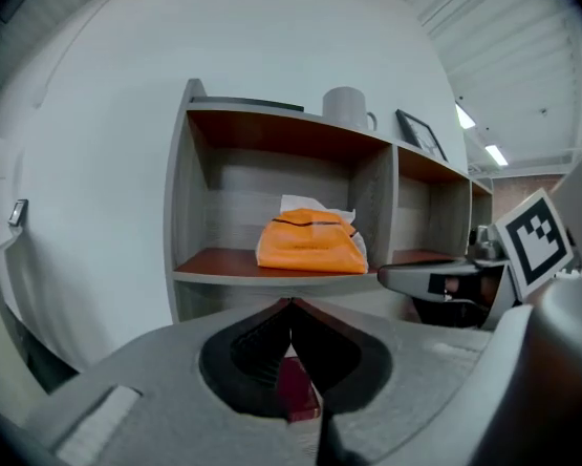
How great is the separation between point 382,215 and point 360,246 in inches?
2.59

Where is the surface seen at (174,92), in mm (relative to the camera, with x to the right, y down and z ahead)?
(-271, -316, 234)

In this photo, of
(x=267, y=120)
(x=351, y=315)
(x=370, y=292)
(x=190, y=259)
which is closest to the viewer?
(x=351, y=315)

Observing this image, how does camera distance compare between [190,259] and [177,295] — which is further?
[190,259]

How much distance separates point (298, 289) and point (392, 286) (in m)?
0.22

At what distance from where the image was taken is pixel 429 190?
0.39 m

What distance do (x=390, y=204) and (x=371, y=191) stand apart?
53mm

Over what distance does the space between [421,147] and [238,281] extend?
48.3cm

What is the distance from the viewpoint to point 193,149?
0.19m

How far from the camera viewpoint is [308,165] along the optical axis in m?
0.31

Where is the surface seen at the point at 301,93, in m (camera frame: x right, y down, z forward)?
(0.024, -0.319, 0.288)

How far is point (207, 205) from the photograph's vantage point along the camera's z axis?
282 mm

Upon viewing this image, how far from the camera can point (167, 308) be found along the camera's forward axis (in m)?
0.30

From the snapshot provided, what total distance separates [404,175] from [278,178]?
1.098 ft

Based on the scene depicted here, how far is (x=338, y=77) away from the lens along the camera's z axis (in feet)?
0.97

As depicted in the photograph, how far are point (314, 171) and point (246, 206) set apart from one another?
0.16 metres

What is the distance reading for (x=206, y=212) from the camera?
281 mm

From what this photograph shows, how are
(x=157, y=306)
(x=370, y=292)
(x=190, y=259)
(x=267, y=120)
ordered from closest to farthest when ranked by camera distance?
(x=267, y=120) < (x=190, y=259) < (x=157, y=306) < (x=370, y=292)

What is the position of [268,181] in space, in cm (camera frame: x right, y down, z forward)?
(-4.4, -10.3, 30.3)

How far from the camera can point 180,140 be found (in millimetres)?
152

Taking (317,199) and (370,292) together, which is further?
(370,292)

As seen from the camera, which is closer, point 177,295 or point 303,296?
point 177,295

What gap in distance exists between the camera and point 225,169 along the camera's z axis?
11.13 inches
